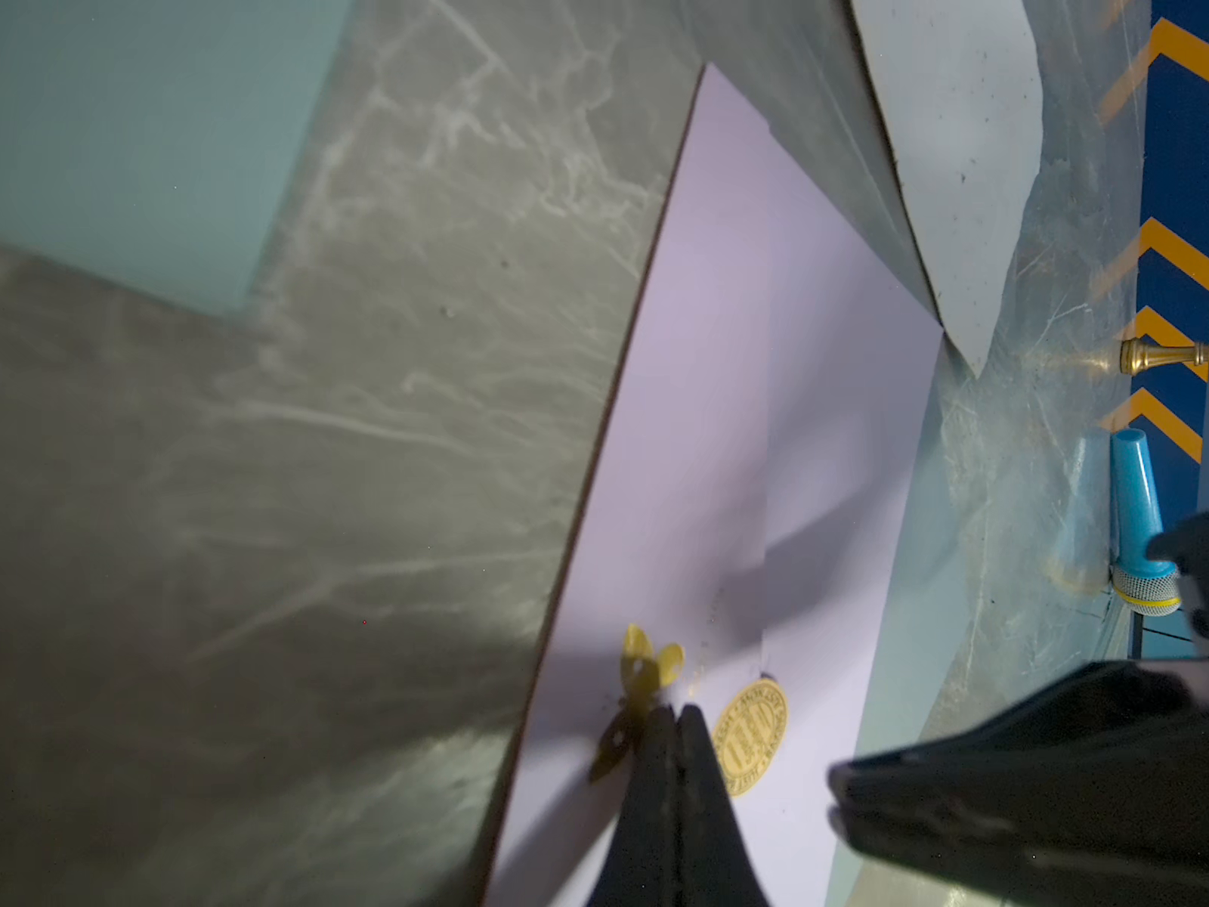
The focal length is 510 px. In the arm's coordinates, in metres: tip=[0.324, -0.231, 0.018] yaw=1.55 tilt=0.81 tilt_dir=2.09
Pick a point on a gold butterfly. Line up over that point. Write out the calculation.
Gold butterfly: pixel (643, 667)
Spot straight below the gripper: (664, 722)
Error right in the picture ≈ -0.005 m
Error up in the picture ≈ 0.012 m
Picture right, in the arm's axes = (cos(yaw), sin(yaw)) = (cos(1.55), sin(1.55)) = (0.021, 1.000)
Picture up, in the arm's axes = (-sin(yaw), cos(yaw)) = (-1.000, 0.021)
Move = error right × picture right + error up × picture up = -0.005 × (0.021, 1.000) + 0.012 × (-1.000, 0.021) = (-0.012, -0.005) m
Goal = tip + move = (0.324, -0.231) + (-0.012, -0.005) = (0.312, -0.236) m
Distance to move = √((-0.012)² + (-0.005)²) = 0.013 m
Lined up before the move (within 0.02 m)? 0.013 < 0.02, so yes
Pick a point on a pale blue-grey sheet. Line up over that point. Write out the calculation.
Pale blue-grey sheet: pixel (904, 566)
Spot straight below the gripper: (664, 722)
Error right in the picture ≈ 0.104 m
Error up in the picture ≈ 0.005 m
Picture right, in the arm's axes = (cos(yaw), sin(yaw)) = (cos(1.55), sin(1.55)) = (0.021, 1.000)
Picture up, in the arm's axes = (-sin(yaw), cos(yaw)) = (-1.000, 0.021)
Move = error right × picture right + error up × picture up = 0.104 × (0.021, 1.000) + 0.005 × (-1.000, 0.021) = (-0.003, 0.104) m
Goal = tip + move = (0.324, -0.231) + (-0.003, 0.104) = (0.321, -0.127) m
Distance to move = √((-0.003)² + 0.104²) = 0.104 m
Lined up before the move (within 0.02 m)? 0.104 ≥ 0.02, so no
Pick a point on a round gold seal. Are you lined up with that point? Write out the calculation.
Round gold seal: pixel (749, 738)
Spot straight below the gripper: (664, 722)
Error right in the picture ≈ 0.026 m
Error up in the picture ≈ -0.015 m
Picture right, in the arm's axes = (cos(yaw), sin(yaw)) = (cos(1.55), sin(1.55)) = (0.021, 1.000)
Picture up, in the arm's axes = (-sin(yaw), cos(yaw)) = (-1.000, 0.021)
Move = error right × picture right + error up × picture up = 0.026 × (0.021, 1.000) + (-0.015) × (-1.000, 0.021) = (0.016, 0.026) m
Goal = tip + move = (0.324, -0.231) + (0.016, 0.026) = (0.340, -0.205) m
Distance to move = √(0.016² + 0.026²) = 0.031 m
Lined up (within 0.02 m)? 0.031 ≥ 0.02, so no
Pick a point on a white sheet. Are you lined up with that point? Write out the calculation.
White sheet: pixel (968, 156)
Spot straight below the gripper: (664, 722)
Error right in the picture ≈ 0.143 m
Error up in the picture ≈ 0.137 m
Picture right, in the arm's axes = (cos(yaw), sin(yaw)) = (cos(1.55), sin(1.55)) = (0.021, 1.000)
Picture up, in the arm's axes = (-sin(yaw), cos(yaw)) = (-1.000, 0.021)
Move = error right × picture right + error up × picture up = 0.143 × (0.021, 1.000) + 0.137 × (-1.000, 0.021) = (-0.134, 0.146) m
Goal = tip + move = (0.324, -0.231) + (-0.134, 0.146) = (0.190, -0.085) m
Distance to move = √((-0.134)² + 0.146²) = 0.198 m
Lined up (within 0.02 m)? 0.198 ≥ 0.02, so no
